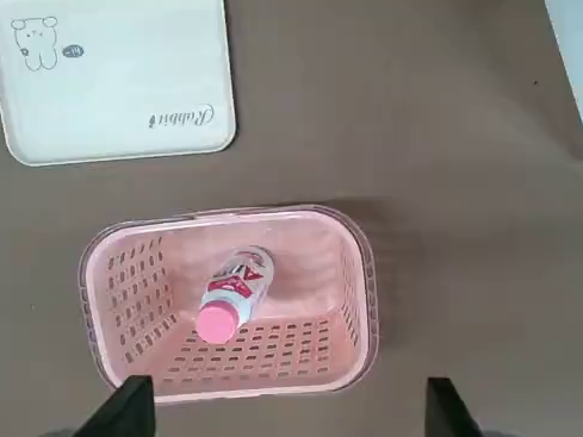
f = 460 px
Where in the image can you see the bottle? (231,293)
